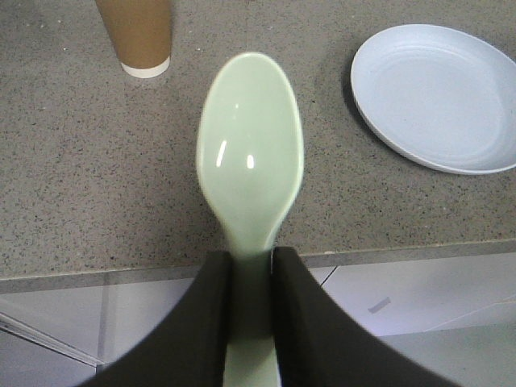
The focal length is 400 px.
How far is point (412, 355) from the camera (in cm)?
113.5
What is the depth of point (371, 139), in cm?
44.8
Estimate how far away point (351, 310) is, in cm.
68.8
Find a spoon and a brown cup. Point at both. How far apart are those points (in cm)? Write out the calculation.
Spoon: at (250, 140), depth ≈ 12.5 cm
Brown cup: at (137, 23), depth ≈ 39.8 cm
Gap in the image plane ≈ 17.8 cm
Depth gap = 39.8 − 12.5 = 27.3 cm
Straight-line distance = √(gap in the image plane² + depth gap²) = √(17.8² + 27.3²) = 32.6 cm
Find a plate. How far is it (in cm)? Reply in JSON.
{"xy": [434, 89], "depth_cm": 48.6}
